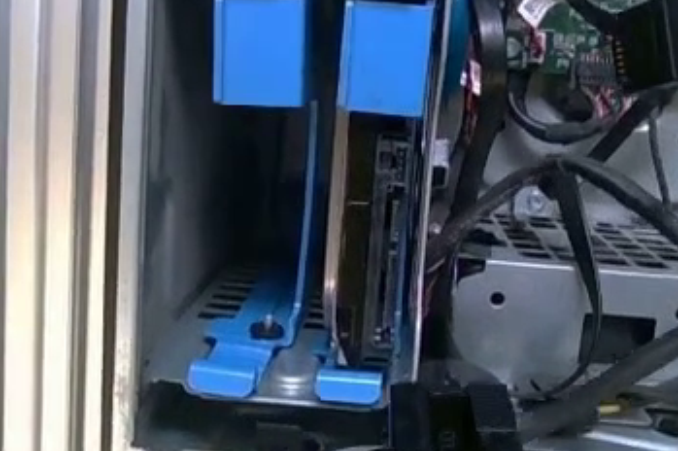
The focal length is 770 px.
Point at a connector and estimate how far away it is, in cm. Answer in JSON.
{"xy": [651, 35], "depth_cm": 12.3}
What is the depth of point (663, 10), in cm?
12.1
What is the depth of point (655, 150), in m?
0.310
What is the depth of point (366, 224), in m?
0.194
